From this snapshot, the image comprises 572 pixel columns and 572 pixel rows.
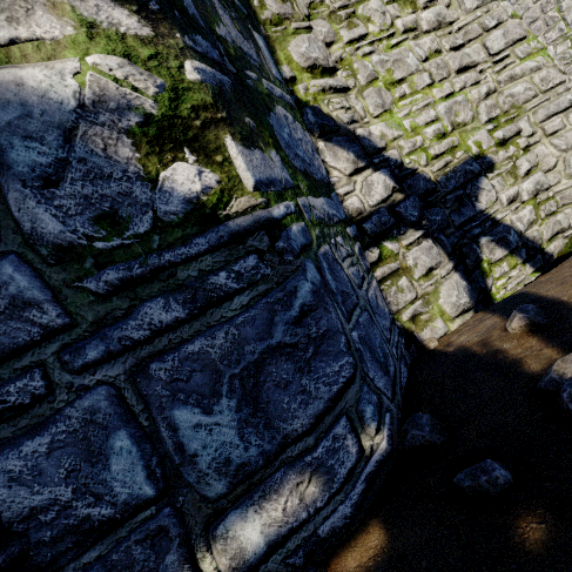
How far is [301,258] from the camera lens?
7.79 feet

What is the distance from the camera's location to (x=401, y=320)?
466cm

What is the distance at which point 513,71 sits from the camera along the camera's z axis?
612 cm

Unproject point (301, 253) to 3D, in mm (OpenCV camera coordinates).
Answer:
(102, -194, 2418)

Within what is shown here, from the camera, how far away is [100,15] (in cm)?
182

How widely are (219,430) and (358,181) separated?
403cm

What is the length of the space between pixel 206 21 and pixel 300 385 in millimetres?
2376

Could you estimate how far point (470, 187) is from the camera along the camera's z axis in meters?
5.65

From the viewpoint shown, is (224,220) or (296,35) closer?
(224,220)

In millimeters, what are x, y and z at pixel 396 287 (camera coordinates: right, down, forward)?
(1405, 40, 4721)

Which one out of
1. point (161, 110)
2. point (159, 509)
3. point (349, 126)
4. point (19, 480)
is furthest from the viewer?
point (349, 126)

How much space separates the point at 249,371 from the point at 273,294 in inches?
17.5

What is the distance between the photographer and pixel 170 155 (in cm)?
187

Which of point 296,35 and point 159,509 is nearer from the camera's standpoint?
point 159,509

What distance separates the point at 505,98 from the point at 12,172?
23.0ft

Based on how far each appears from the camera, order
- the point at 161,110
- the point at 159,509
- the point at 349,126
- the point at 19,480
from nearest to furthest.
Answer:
1. the point at 19,480
2. the point at 159,509
3. the point at 161,110
4. the point at 349,126

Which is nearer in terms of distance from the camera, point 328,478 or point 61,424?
point 61,424

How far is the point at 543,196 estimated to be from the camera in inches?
239

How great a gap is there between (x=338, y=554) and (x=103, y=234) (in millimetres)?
2004

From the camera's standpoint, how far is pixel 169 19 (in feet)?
6.89

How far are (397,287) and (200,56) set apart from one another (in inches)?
133

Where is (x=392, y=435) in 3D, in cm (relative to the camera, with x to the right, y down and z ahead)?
(77, 108, 257)

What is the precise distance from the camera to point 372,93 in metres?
5.59
